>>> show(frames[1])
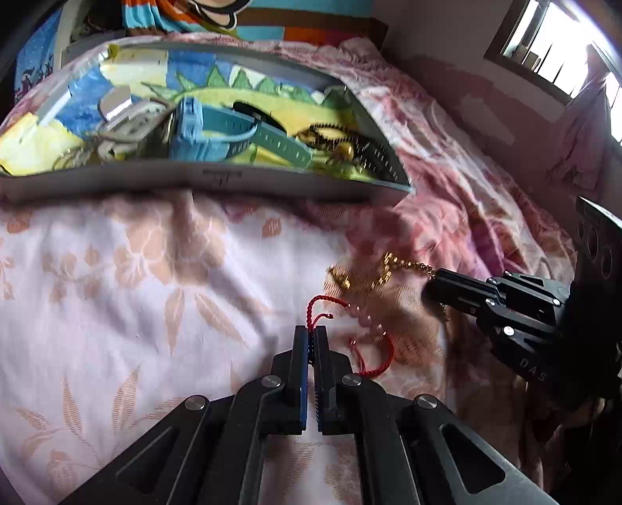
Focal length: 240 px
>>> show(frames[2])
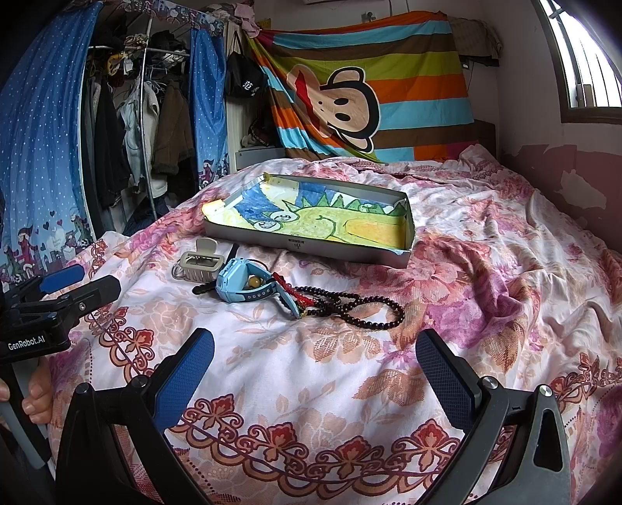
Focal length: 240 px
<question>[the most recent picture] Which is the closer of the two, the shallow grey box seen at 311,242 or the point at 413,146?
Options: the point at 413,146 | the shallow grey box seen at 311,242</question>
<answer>the shallow grey box seen at 311,242</answer>
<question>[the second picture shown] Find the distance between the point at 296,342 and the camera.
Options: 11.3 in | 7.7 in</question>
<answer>7.7 in</answer>
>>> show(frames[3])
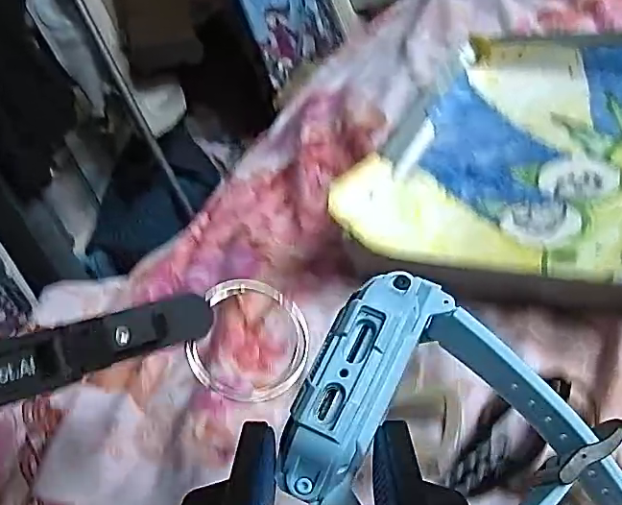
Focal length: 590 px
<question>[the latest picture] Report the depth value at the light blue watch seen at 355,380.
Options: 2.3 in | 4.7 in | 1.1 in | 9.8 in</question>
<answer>4.7 in</answer>
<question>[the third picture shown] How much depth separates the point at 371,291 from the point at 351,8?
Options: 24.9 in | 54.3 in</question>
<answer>54.3 in</answer>
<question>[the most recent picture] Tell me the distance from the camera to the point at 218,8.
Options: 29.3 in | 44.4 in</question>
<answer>44.4 in</answer>
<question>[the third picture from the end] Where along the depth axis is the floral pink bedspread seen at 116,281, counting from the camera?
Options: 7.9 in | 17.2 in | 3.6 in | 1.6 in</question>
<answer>3.6 in</answer>
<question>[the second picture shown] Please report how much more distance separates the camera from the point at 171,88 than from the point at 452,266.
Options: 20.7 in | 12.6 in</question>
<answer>20.7 in</answer>
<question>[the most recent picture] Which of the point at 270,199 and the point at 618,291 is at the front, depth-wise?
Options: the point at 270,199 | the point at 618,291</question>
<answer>the point at 618,291</answer>
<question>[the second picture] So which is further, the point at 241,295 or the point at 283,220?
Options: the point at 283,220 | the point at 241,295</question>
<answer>the point at 283,220</answer>
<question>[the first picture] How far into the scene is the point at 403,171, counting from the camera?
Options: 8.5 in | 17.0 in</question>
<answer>8.5 in</answer>
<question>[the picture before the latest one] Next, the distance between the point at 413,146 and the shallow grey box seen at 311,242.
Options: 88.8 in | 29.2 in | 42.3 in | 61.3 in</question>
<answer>61.3 in</answer>
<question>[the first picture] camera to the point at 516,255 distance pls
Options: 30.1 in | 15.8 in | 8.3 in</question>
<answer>8.3 in</answer>
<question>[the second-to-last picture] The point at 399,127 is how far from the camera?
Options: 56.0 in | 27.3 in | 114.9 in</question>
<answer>56.0 in</answer>
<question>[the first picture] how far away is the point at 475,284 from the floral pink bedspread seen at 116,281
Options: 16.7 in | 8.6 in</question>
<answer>8.6 in</answer>
